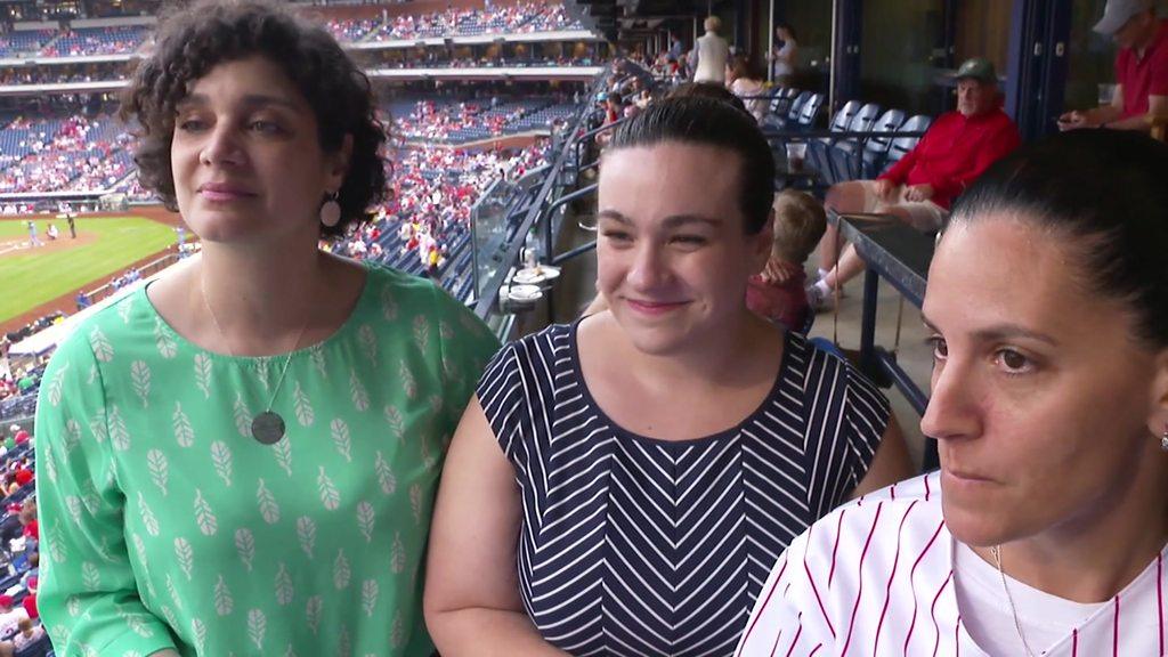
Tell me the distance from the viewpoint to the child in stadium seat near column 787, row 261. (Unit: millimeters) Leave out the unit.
4035
